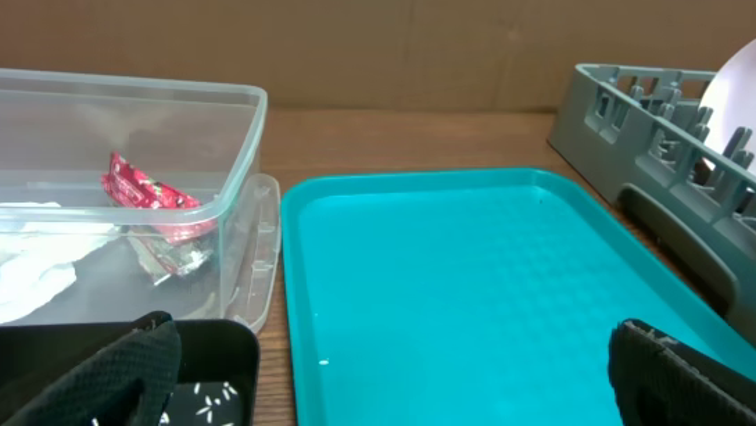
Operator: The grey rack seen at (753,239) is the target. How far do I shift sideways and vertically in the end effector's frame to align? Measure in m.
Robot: 0.271 m right, 0.119 m down
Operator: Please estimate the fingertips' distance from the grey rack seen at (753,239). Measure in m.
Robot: Approximately 0.365 m
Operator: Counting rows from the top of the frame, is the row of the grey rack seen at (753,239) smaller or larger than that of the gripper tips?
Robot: Smaller
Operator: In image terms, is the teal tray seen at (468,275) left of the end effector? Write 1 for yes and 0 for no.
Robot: 0
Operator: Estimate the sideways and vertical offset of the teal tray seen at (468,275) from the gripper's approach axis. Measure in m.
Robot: 0.055 m right, 0.152 m down
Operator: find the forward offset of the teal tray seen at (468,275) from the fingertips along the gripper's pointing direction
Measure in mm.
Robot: Approximately 213 mm
